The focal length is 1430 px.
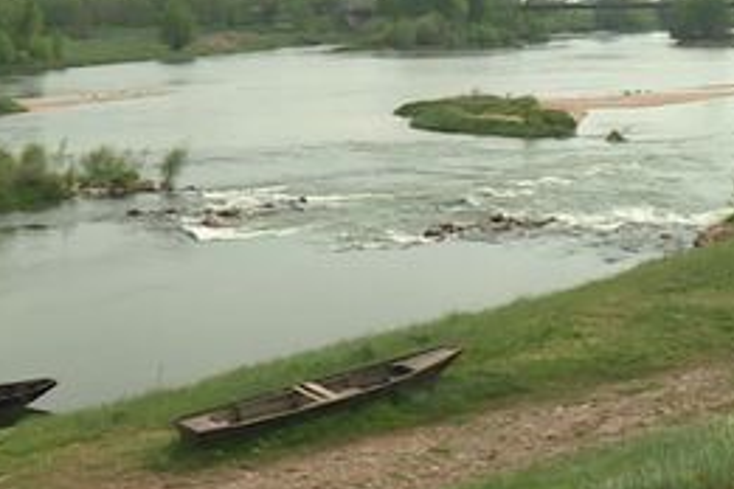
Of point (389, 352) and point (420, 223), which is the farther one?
point (420, 223)

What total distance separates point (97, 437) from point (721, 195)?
35554 millimetres

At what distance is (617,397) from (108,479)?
736cm

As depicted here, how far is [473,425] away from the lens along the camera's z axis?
20.6 m

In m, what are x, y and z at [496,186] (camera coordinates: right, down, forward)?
(5.01, -2.26, 56.32)

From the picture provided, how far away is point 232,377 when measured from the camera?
25.0 metres

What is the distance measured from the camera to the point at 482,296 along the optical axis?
118 feet

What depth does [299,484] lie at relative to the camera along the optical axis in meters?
18.3

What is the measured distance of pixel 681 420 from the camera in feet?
63.3

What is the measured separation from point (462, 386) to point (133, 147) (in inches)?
1966

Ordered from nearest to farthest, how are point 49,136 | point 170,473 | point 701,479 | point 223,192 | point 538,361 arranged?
point 701,479, point 170,473, point 538,361, point 223,192, point 49,136

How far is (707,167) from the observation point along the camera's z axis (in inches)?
2405

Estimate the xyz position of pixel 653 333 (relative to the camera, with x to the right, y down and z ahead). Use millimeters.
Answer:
(4656, 1434, 23906)

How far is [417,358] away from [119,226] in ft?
91.4

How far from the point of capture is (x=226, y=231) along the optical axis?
154 ft

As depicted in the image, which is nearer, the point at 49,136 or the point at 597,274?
the point at 597,274

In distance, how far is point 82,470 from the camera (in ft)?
64.2

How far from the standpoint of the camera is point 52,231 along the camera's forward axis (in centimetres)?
4759

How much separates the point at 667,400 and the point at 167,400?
8.02 m

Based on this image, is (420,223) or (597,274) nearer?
(597,274)

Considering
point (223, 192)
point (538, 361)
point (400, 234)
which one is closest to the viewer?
point (538, 361)

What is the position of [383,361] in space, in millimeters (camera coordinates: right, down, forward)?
(256, 1858, 23022)

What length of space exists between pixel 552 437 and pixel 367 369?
12.7ft
